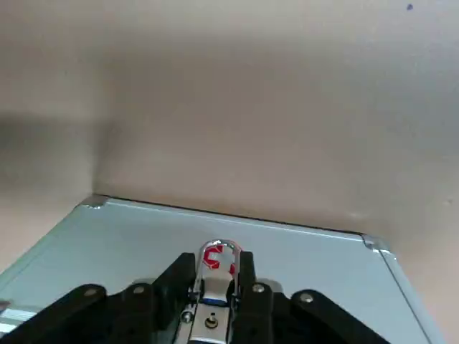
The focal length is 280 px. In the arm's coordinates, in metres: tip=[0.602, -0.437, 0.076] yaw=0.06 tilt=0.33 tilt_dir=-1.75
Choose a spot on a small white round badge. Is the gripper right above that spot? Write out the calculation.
Small white round badge: at (216, 256)
Spot straight below the gripper: (216, 266)
Error right in the picture ≈ -0.001 m
Error up in the picture ≈ -0.004 m
Picture right, in the arm's axes = (cos(yaw), sin(yaw)) = (cos(0.06), sin(0.06)) = (0.998, 0.060)
Picture up, in the arm's axes = (-sin(yaw), cos(yaw)) = (-0.060, 0.998)
Move = error right · picture right + error up · picture up = -0.001 · (0.998, 0.060) + (-0.004) · (-0.060, 0.998) = (-0.001, -0.004) m
New position = tip + move = (0.602, -0.437) + (-0.001, -0.004) = (0.601, -0.441) m
Distance to move = √((-0.001)² + (-0.004)²) = 0.004 m
Lined up (within 0.02 m)? 0.004 < 0.02, so yes
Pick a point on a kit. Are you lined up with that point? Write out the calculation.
Kit: at (309, 251)
Spot straight below the gripper: (216, 266)
Error right in the picture ≈ 0.060 m
Error up in the picture ≈ -0.020 m (measured in the arm's xy plane; from this camera angle, the point appears above the landing spot)
Picture right, in the arm's axes = (cos(yaw), sin(yaw)) = (cos(0.06), sin(0.06)) = (0.998, 0.060)
Picture up, in the arm's axes = (-sin(yaw), cos(yaw)) = (-0.060, 0.998)
Move = error right · picture right + error up · picture up = 0.060 · (0.998, 0.060) + (-0.020) · (-0.060, 0.998) = (0.061, -0.016) m
New position = tip + move = (0.602, -0.437) + (0.061, -0.016) = (0.663, -0.453) m
Distance to move = √(0.061² + (-0.016)²) = 0.063 m
Lined up (within 0.02 m)? 0.063 ≥ 0.02, so no
